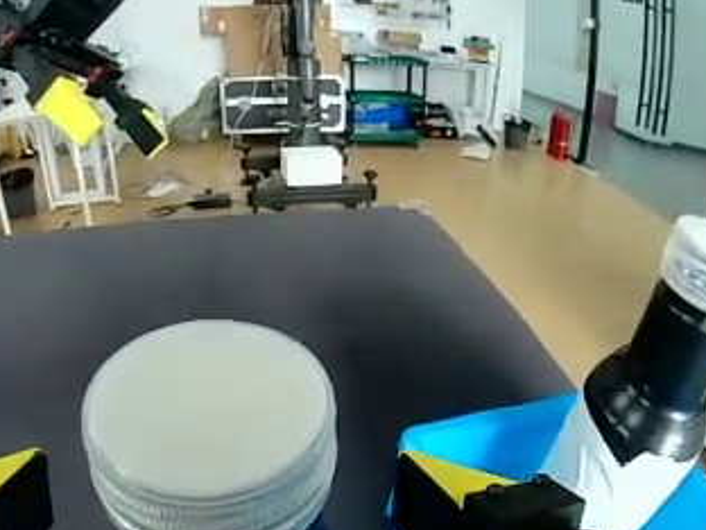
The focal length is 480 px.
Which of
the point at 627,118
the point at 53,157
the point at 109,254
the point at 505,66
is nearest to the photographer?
the point at 109,254

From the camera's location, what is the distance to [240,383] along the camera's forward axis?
65 millimetres

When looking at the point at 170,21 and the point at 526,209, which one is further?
the point at 170,21

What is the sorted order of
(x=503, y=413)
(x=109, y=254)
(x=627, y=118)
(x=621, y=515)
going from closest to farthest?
(x=621, y=515), (x=503, y=413), (x=109, y=254), (x=627, y=118)

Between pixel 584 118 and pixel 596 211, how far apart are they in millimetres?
1309

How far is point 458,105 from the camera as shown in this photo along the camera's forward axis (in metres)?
4.410

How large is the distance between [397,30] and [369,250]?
4.068m

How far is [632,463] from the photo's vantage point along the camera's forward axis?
0.141 metres

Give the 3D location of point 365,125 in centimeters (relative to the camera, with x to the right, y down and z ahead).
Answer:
(13.3, -114.6, 386.7)

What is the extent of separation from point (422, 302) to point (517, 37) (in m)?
4.750

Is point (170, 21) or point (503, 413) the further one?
point (170, 21)

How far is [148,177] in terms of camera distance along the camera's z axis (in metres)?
2.973

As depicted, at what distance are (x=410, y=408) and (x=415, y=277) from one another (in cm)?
18.9

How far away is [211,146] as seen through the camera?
3.611m

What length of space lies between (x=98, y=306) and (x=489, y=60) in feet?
15.121

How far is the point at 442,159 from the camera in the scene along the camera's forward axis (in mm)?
3584

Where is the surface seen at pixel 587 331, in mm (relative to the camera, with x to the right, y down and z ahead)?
(978, 251, 1794)

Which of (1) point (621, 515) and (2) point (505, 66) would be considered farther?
(2) point (505, 66)

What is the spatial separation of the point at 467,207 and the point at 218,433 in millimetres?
2831

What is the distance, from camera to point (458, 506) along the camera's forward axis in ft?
0.279

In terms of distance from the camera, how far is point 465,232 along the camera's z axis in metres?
2.490

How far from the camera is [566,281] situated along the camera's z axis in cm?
212.3

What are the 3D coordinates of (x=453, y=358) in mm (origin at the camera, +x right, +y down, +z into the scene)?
(86, 76, 390)
